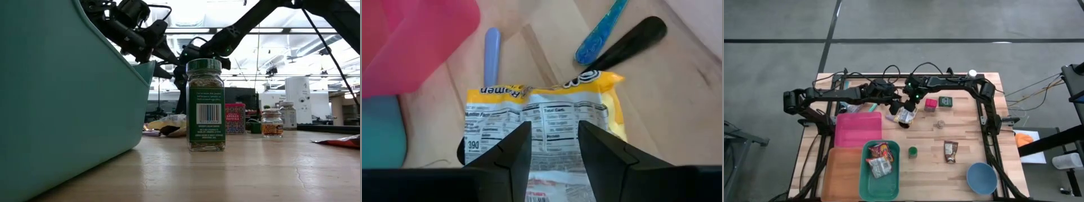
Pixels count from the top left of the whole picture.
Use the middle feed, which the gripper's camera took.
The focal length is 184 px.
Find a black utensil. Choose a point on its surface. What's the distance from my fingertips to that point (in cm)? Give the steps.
Where the fingertips would meet: at (558, 131), depth ≈ 10.9 cm
Black utensil: at (626, 41), depth ≈ 14.2 cm
Forward = object depth - fingertip depth = 14.2 - 10.9 = 3.3 cm
Right of the fingertips ≈ 5.6 cm
Down from the fingertips ≈ -6.4 cm
Straight-line distance = √(forward² + right² + down²) = √(3.3² + 5.6² + (-6.4)²) = 9.1 cm
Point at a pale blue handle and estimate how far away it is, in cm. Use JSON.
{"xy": [491, 56], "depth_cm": 19.8}
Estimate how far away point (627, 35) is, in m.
0.143
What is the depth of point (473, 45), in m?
0.230
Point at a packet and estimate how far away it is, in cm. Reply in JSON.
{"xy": [542, 132], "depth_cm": 12.9}
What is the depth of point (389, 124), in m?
0.241
